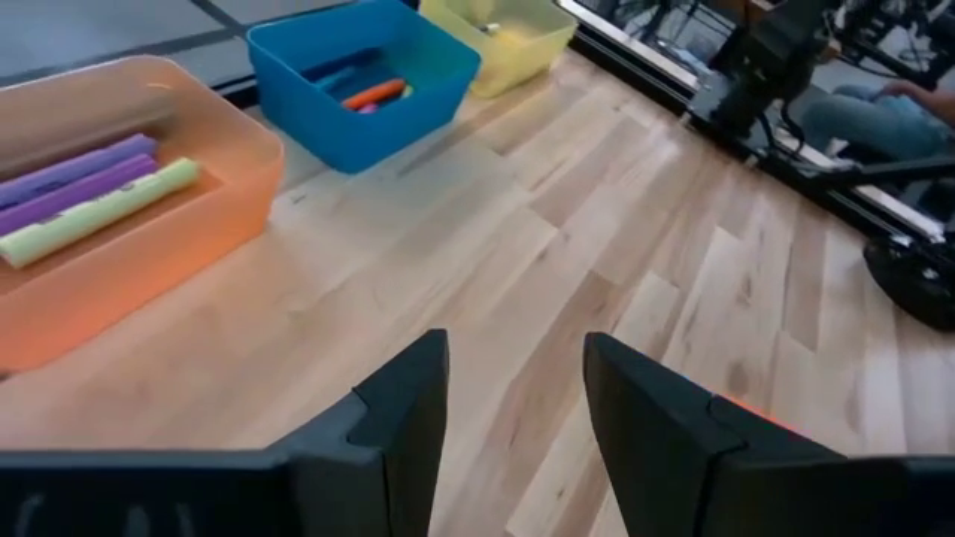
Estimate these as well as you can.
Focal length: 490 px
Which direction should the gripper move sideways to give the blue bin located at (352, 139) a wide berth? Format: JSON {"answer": "right"}
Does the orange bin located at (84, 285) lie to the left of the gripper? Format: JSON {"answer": true}
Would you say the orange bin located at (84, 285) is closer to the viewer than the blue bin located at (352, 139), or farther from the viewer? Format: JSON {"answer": "closer"}
